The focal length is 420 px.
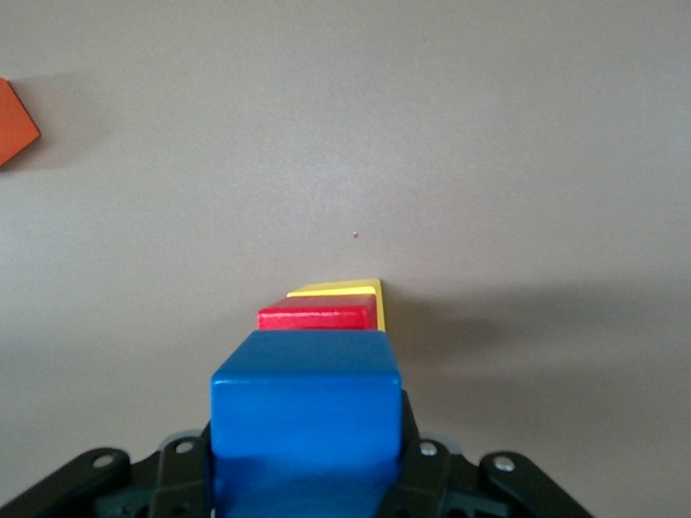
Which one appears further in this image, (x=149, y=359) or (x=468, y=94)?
(x=149, y=359)

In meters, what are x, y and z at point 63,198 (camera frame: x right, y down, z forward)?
(-0.208, -0.046, 0.301)

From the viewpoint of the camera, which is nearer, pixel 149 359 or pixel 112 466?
pixel 112 466

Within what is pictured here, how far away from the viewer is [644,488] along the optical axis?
0.258 metres

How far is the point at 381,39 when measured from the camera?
0.264m

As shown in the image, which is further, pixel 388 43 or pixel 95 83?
pixel 95 83

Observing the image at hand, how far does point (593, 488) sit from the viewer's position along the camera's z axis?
10.32 inches

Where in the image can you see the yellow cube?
[369, 288]

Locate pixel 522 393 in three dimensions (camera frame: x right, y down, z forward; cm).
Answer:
(11.1, 8.5, 26.5)

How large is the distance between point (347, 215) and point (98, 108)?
0.194 metres

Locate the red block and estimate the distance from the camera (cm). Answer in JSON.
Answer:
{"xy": [313, 316], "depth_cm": 16.5}

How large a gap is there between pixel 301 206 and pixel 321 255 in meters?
0.035

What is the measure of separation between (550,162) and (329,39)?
15.9 centimetres

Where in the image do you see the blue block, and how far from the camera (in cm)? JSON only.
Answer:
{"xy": [306, 421], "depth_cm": 10.6}

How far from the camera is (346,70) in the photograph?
0.268 meters

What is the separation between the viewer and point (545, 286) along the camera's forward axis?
0.259 m

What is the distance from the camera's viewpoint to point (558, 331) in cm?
25.9

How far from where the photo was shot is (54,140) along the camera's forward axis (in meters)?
0.299

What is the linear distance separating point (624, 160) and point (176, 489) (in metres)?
0.280

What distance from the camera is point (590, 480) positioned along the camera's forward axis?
0.262 metres
